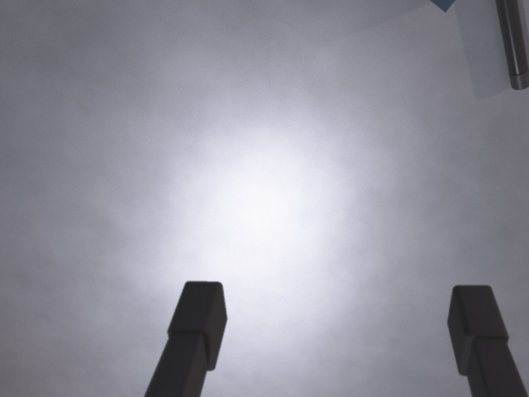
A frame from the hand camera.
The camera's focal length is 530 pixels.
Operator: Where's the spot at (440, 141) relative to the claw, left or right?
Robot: right
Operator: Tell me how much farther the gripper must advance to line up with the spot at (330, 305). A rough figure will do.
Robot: roughly 19 cm
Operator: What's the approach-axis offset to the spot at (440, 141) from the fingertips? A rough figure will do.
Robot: roughly 19 cm
